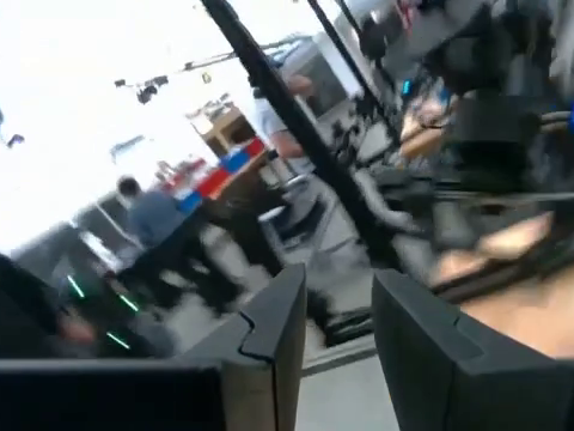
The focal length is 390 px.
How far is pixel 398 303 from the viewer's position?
0.262 feet

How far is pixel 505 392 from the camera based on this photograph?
0.047 meters

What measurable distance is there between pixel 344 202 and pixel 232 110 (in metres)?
4.011

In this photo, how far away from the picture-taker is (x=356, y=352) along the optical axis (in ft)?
2.815

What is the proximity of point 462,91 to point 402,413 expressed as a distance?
293 mm

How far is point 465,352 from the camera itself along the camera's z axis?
59 millimetres

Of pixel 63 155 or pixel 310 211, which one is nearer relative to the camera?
pixel 310 211

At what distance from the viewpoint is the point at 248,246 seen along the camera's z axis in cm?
303.2

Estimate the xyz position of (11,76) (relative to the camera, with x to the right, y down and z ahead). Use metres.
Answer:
(-2.352, -1.191, 3.393)

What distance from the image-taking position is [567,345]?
1.775ft

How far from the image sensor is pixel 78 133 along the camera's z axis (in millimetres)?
3871

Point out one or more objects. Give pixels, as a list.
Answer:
- person (146, 216)

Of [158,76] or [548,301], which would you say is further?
[158,76]

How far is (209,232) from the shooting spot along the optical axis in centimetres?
363.1

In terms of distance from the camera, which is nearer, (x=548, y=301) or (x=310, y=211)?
(x=548, y=301)

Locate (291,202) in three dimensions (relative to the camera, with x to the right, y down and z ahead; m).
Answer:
(0.037, -0.103, 3.158)

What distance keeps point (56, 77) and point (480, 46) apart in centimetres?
411.7

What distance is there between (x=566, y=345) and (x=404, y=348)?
62.3 cm
